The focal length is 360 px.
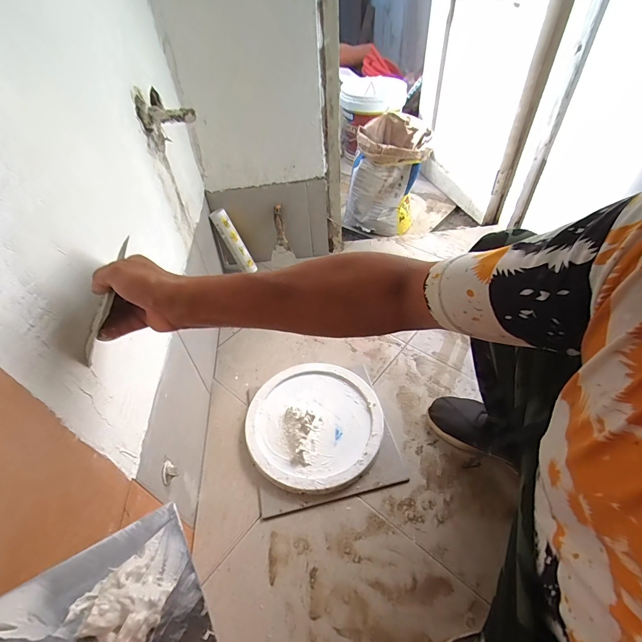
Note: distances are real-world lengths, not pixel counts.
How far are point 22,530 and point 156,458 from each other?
0.884 feet

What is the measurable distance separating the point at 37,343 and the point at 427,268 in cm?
39.1

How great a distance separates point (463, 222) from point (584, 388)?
1510mm

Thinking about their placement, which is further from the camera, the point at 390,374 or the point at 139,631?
the point at 390,374

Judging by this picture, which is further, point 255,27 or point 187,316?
point 255,27

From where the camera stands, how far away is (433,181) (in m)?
1.805

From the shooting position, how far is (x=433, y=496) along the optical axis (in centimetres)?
70.6

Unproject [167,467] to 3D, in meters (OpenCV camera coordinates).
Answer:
(-0.251, 0.241, 0.585)

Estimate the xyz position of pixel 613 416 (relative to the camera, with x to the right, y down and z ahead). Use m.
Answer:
(0.173, 0.057, 0.211)

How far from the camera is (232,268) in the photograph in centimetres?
124.2

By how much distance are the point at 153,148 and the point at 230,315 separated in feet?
1.779

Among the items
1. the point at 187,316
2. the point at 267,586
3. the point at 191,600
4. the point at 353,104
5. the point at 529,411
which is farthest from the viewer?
the point at 353,104

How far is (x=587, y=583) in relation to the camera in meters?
0.253

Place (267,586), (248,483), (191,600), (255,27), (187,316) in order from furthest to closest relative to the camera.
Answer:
(255,27), (248,483), (267,586), (187,316), (191,600)

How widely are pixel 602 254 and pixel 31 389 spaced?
1.503ft

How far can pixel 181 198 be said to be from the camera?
860mm

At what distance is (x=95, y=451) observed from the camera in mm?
408

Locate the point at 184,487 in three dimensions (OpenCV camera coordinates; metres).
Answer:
(-0.258, 0.316, 0.676)

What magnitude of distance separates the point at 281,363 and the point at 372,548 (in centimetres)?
46.5

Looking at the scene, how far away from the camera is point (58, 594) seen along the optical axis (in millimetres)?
204

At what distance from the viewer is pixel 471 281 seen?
290mm

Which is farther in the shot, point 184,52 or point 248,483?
point 184,52

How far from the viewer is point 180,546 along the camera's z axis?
0.825ft
